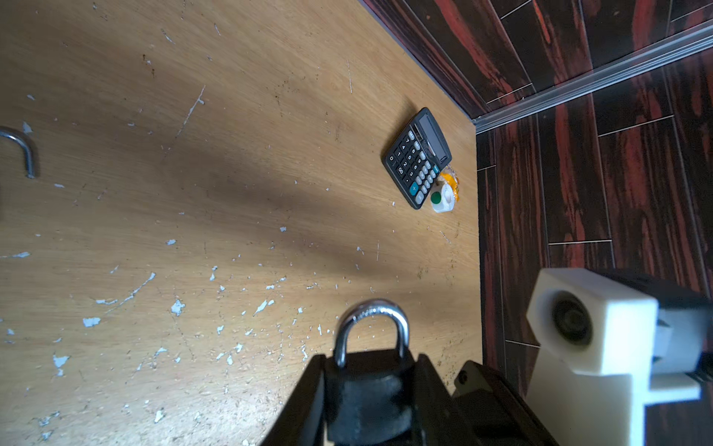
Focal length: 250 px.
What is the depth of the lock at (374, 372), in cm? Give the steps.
True span ≈ 2.9 cm
Edge pixels: (325, 372), (412, 372)
Span in the image = 412 - 325 = 87 px
Depth = focal length · true span / span in the image = 250 · 2.9 / 87 = 8.3 cm
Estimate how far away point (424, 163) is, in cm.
47.6
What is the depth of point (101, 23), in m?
0.201
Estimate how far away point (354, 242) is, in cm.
36.5
